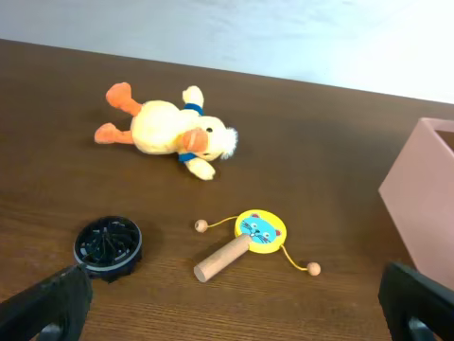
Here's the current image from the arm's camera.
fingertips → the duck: 264 mm.
